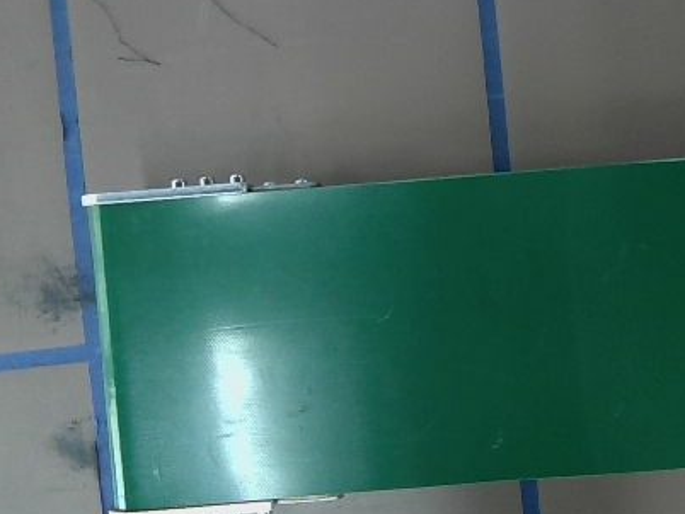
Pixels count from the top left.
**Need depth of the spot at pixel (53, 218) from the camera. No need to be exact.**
Around 46 cm

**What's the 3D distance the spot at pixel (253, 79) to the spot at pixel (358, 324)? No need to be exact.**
Around 16 cm

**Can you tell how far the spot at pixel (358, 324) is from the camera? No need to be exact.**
Around 38 cm

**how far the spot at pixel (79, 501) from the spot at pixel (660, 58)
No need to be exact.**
Around 42 cm

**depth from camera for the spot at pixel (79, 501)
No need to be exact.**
Around 46 cm

